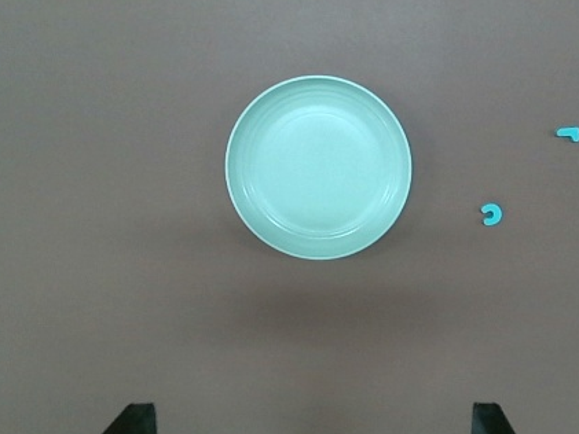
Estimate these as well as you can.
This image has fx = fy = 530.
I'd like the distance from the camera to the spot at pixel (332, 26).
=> 55.8 centimeters.
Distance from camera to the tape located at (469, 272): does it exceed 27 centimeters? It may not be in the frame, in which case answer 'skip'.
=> skip
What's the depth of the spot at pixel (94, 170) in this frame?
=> 62.0 centimeters.
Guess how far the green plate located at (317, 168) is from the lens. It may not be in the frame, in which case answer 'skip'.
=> 58.6 centimeters.
